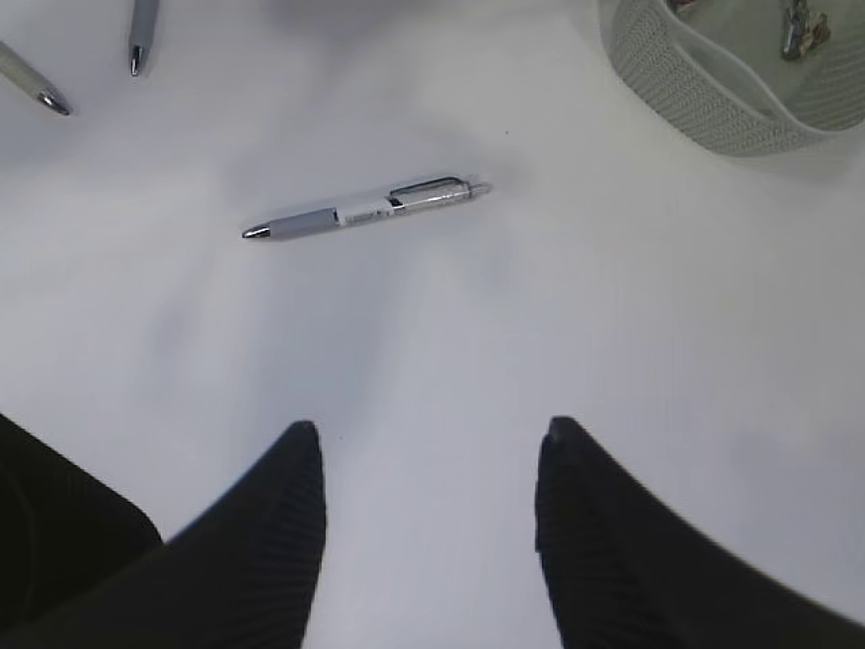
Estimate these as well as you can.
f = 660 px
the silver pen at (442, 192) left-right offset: Right: 14 millimeters.
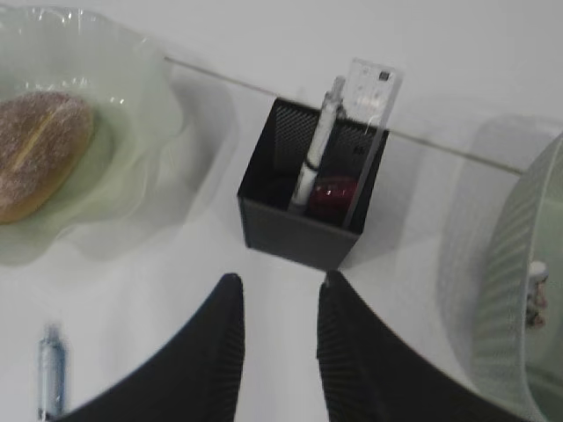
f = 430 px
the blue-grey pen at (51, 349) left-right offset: Left: 154 millimeters.
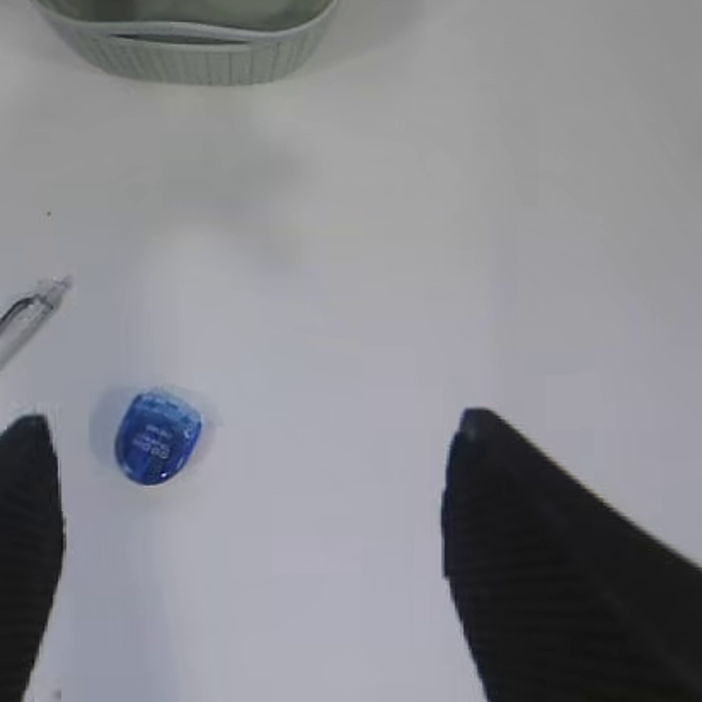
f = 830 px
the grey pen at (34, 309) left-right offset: Left: 101 millimeters.
